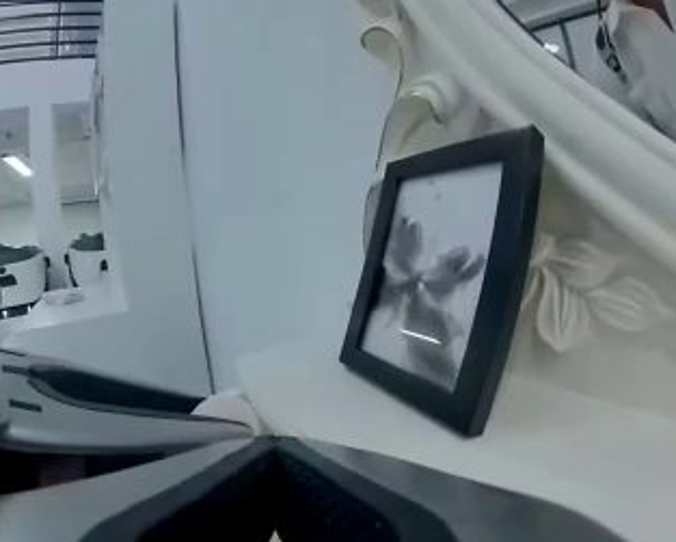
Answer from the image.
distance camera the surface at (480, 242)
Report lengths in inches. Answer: about 6.5 inches
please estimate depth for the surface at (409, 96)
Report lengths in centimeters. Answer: about 22.1 centimeters
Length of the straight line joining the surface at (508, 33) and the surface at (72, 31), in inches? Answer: about 151.4 inches
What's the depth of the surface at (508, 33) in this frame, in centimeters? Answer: about 15.9 centimeters
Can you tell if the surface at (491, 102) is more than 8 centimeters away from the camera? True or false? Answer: true
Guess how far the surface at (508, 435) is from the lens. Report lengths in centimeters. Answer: about 14.4 centimeters
